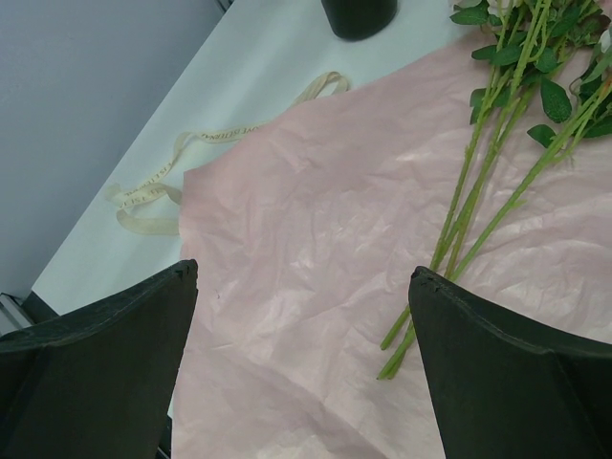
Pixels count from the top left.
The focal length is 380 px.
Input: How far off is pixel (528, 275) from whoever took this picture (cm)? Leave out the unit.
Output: 28.8
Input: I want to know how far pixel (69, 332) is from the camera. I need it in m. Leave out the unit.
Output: 0.078
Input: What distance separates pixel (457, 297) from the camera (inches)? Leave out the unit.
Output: 4.2
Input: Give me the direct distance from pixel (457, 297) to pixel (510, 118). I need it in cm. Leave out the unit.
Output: 31.7
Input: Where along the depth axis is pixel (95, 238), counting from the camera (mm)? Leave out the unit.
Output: 589
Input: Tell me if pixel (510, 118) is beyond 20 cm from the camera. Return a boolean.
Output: True
